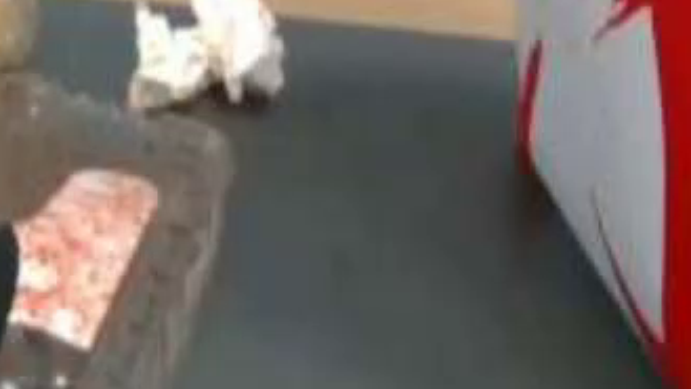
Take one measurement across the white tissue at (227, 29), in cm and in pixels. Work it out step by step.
Actual size ≈ 6.7 cm
Edges: (138, 38), (276, 25)
Apparent size = √((276 - 138)² + (38 - 25)²) = 139 px
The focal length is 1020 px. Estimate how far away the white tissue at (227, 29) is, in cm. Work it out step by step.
Distance from the camera = focal length × actual size / apparent size = 1020 × 6.7 / 139 = 49.2 cm
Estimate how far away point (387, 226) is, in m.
0.415
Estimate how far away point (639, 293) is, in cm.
32.3
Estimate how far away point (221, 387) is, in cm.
32.2
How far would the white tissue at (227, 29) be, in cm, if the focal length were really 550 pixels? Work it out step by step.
Distance from the camera = focal length × actual size / apparent size = 550 × 6.7 / 139 = 26.5 cm
